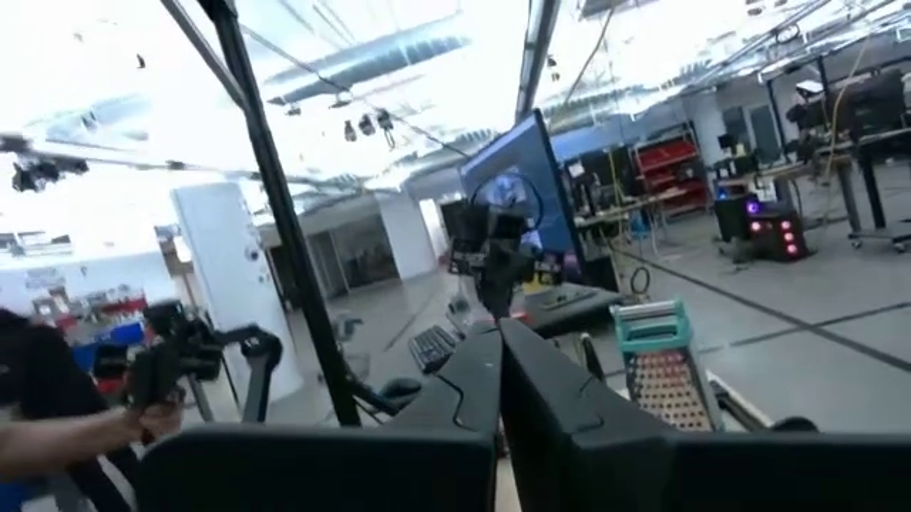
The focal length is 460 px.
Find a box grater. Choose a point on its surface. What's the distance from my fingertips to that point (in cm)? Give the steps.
Where the fingertips would meet: at (500, 336), depth ≈ 10.9 cm
Box grater: at (658, 373), depth ≈ 76.7 cm
Ahead = object depth - fingertip depth = 76.7 - 10.9 = 65.8 cm
Right of the fingertips ≈ 32.9 cm
Down from the fingertips ≈ 17.5 cm
Total distance = sqrt(ahead^2 + right^2 + down^2) = sqrt(65.8^2 + 32.9^2 + 17.5^2) = 75.6 cm
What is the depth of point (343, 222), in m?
5.595
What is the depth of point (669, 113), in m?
5.580
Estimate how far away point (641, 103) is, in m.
5.490
